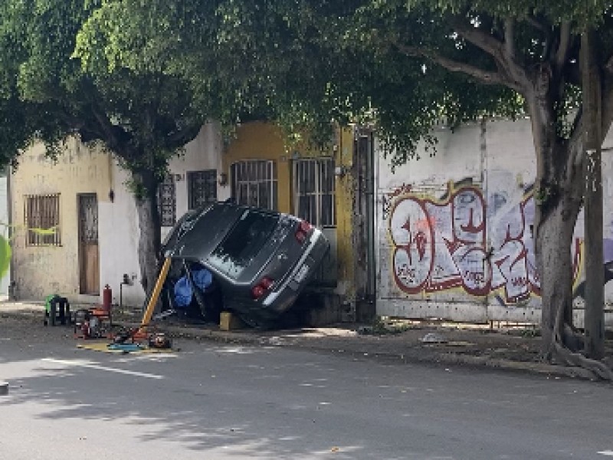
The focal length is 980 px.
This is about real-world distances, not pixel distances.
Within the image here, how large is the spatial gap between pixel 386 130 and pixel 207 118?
197 inches

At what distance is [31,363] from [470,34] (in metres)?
7.33

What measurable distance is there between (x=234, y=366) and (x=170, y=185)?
31.9ft

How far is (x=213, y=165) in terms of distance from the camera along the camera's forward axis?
21.0 m

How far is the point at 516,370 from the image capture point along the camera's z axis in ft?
40.2

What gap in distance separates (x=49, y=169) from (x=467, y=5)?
16.4 metres

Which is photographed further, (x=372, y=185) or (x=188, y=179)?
(x=188, y=179)

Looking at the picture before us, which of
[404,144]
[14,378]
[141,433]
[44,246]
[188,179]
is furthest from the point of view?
[44,246]

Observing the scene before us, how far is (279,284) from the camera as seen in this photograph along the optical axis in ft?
54.4

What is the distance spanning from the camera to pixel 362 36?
1148cm

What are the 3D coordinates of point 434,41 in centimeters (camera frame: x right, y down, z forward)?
(161, -237, 1229)

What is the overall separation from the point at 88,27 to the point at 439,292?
7254 millimetres

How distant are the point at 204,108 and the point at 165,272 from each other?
9.44ft

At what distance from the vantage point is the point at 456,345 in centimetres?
1435

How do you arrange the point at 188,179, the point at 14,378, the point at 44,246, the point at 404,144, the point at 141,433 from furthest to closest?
the point at 44,246
the point at 188,179
the point at 404,144
the point at 14,378
the point at 141,433

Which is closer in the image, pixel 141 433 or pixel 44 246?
pixel 141 433

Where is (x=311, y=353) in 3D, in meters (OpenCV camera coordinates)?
(0.07, 1.84, 14.60)

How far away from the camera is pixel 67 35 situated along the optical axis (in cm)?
1616

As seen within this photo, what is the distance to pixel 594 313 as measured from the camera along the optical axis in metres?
11.9

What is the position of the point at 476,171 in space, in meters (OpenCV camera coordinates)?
(2.83, -0.97, 16.23)

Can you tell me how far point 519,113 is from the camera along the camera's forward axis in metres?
15.4

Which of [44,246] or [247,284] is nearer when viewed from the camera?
[247,284]

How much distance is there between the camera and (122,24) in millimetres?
13133
